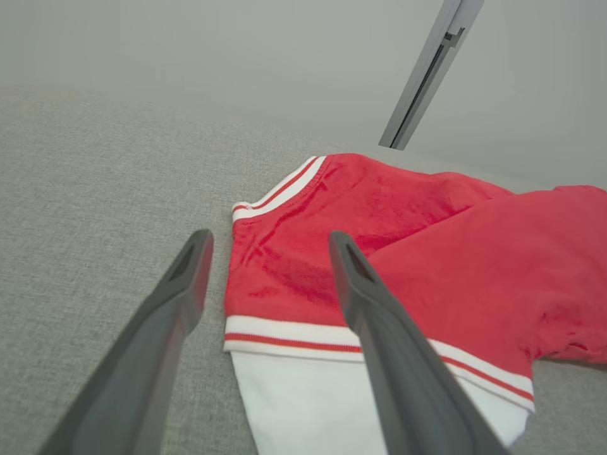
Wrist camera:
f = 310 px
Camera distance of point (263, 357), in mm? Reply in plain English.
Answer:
The camera sees point (263, 357) at a depth of 155 mm.
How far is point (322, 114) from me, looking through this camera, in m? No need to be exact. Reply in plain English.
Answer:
From where the picture was taken, point (322, 114) is about 0.67 m away.
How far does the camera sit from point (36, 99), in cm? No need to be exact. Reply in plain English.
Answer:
The distance between the lens and point (36, 99) is 29 cm.
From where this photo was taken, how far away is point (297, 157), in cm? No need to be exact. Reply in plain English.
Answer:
Seen from the camera, point (297, 157) lies at a depth of 31 cm.
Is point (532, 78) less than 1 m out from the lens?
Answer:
yes
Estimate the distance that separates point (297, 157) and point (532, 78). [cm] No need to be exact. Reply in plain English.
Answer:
Taking depth into account, point (297, 157) and point (532, 78) are 60 cm apart.
